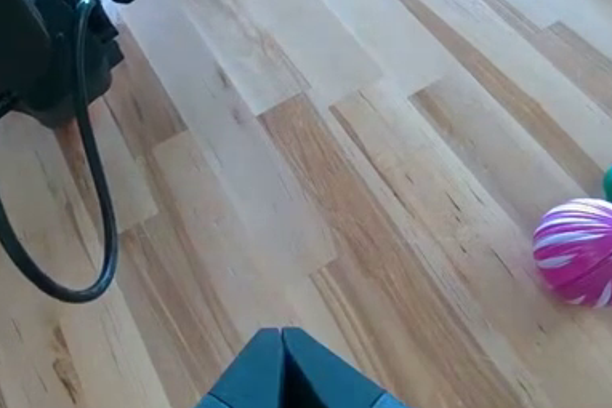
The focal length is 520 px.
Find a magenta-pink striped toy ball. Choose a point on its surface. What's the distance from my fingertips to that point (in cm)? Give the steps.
Where the fingertips would meet: pixel (281, 350), depth ~ 10.9 cm
Magenta-pink striped toy ball: pixel (595, 242), depth ~ 24.5 cm
Ahead = object depth - fingertip depth = 24.5 - 10.9 = 13.6 cm
Right of the fingertips ~ 16.3 cm
Down from the fingertips ~ -2.8 cm
Straight-line distance = sqrt(ahead**2 + right**2 + down**2) = sqrt(13.6**2 + 16.3**2 + (-2.8)**2) = 21.4 cm
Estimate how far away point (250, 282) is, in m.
0.313
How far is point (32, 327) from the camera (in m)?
0.329
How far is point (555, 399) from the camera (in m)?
0.259
